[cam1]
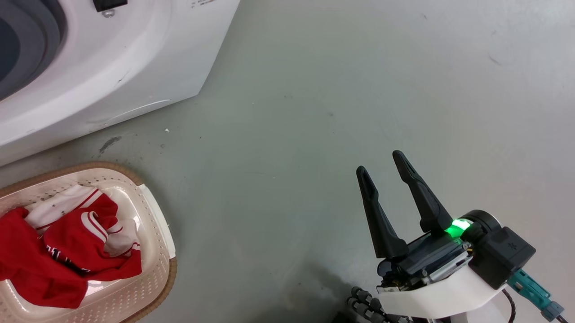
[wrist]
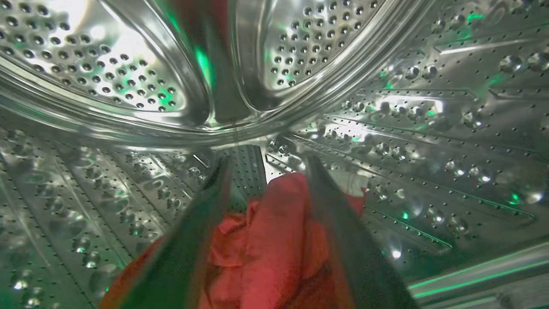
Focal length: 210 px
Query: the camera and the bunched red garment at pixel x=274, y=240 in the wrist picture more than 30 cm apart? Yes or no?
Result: No.
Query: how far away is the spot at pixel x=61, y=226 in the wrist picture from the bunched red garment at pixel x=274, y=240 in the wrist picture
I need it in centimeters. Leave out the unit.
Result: 20.5
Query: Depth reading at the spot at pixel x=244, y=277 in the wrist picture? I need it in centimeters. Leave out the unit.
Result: 15.9
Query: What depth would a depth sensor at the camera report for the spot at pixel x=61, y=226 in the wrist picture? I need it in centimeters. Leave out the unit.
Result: 19.4
